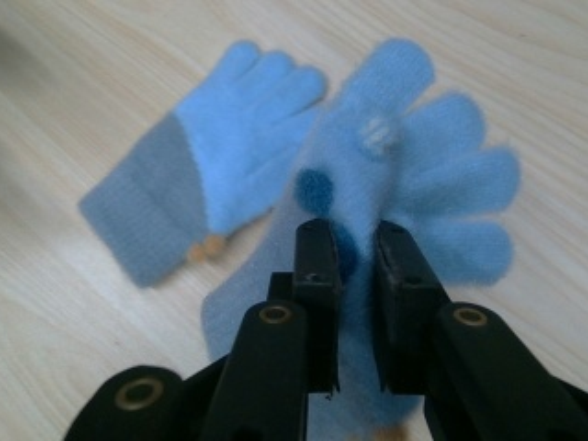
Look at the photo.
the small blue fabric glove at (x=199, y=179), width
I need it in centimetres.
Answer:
roughly 6.9 centimeters
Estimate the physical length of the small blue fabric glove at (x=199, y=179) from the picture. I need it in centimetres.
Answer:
roughly 13.4 centimeters
